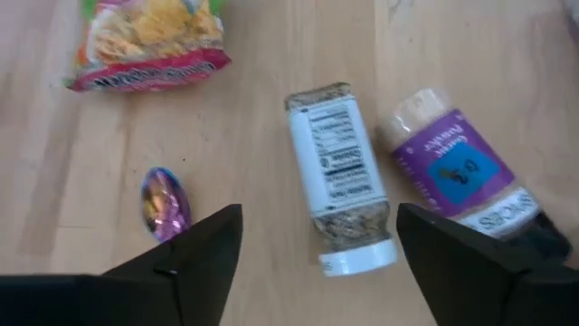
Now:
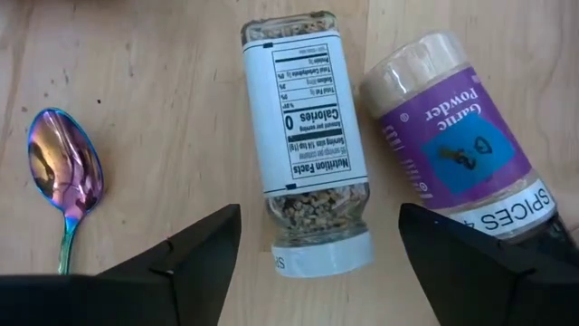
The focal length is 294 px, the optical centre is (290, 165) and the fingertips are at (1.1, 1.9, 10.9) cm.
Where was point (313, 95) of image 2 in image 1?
[340, 141]
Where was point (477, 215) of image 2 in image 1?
[475, 218]
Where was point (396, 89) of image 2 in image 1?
[402, 130]
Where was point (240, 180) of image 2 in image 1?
[290, 205]
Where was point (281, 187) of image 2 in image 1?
[323, 209]
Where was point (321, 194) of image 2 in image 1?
[353, 212]
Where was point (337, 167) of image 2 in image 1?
[363, 191]
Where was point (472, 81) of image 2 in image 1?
[457, 119]
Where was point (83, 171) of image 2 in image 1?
[178, 211]
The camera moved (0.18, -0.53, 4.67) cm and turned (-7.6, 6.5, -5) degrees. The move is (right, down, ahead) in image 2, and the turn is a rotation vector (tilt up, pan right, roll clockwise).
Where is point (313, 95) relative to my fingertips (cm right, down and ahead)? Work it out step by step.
In image 1: (340, 141)
Lens distortion: small
With the camera's turn undone = (340, 141) rotated by (7.6, -6.5, 5) degrees = (310, 105)
Parallax in y = 105 − 95 = 10 px
Pixels from centre = 105 − 165 = -60 px
Depth = (focal length × move down − pixels from centre × move ahead) ÷ parallax = (294 × (-0.53) − (-60) × 4.67) ÷ 10 = (-155.82 − (-280.2)) ÷ 10 = 124.38 ÷ 10 = 12.4 cm
Right of the camera = (x − centre x) × depth ÷ focal length = (313 − 290) × 12.4 ÷ 294 = 1.0 cm
Down from the camera = (y − centre y) × depth ÷ focal length = (95 − 165) × 12.4 ÷ 294 = -3.0 cm
From the fingertips = (right, down, depth) − fingertips = (1.0, -3.0, 12.4) − (1.1, 1.9, 10.9) = (-0.1, -4.9, 1.5) cm
Between the fingers? no
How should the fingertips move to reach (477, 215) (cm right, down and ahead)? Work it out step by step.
In image 1: (475, 218)
Lens distortion: small
With the camera's turn undone = (475, 218) rotated by (7.6, -6.5, 5) degrees = (426, 190)
Parallax in x = 426 − 477 = -51 px
Pixels from centre = 426 − 290 = 136 px
Depth = (focal length × move right − pixels from centre × move ahead) ÷ parallax = (294 × 0.18 − 136 × 4.67) ÷ (-51) = (52.92 − 635.12) ÷ (-51) = -582.2 ÷ (-51) = 11.4 cm
Right of the camera = (x − centre x) × depth ÷ focal length = (477 − 290) × 11.4 ÷ 294 = 7.3 cm
Down from the camera = (y − centre y) × depth ÷ focal length = (215 − 165) × 11.4 ÷ 294 = 1.9 cm
From the fingertips = (right, down, depth) − fingertips = (7.3, 1.9, 11.4) − (1.1, 1.9, 10.9) = (6.2, 0.0, 0.5) cm
Between the fingers? no
